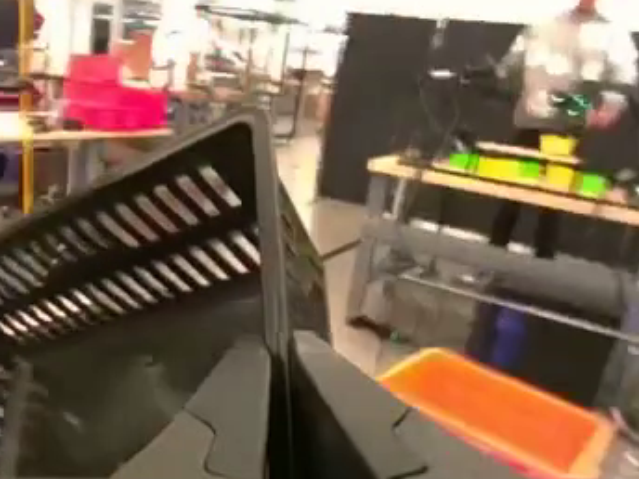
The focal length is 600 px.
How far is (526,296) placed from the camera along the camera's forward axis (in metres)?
2.473

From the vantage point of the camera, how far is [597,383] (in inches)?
95.95

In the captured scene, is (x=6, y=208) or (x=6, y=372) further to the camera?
(x=6, y=208)

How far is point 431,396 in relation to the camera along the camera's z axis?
570 millimetres

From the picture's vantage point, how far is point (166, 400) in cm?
18.6

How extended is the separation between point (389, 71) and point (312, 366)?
5.228m

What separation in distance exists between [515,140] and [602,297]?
0.850m

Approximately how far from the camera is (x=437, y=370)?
568 millimetres

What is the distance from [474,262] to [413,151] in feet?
2.213

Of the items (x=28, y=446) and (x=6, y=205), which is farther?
(x=6, y=205)

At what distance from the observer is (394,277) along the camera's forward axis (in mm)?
3187

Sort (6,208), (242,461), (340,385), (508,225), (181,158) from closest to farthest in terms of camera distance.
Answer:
1. (242,461)
2. (340,385)
3. (181,158)
4. (508,225)
5. (6,208)

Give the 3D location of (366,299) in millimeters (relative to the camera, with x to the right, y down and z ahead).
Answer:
(235, 324, 3287)

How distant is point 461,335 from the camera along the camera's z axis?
3126 millimetres

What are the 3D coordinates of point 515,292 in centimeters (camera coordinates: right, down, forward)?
(74.3, 20.9, 249.1)

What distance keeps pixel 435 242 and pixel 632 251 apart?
78.0 centimetres

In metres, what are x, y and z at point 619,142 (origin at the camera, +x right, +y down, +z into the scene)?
(1.270, -0.418, 2.853)

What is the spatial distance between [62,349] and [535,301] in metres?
2.430

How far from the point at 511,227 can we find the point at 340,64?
2.880m

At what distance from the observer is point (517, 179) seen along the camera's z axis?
2.786 meters

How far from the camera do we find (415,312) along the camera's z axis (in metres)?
3.310

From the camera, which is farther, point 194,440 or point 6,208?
point 6,208

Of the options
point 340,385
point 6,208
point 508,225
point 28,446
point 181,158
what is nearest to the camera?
point 340,385
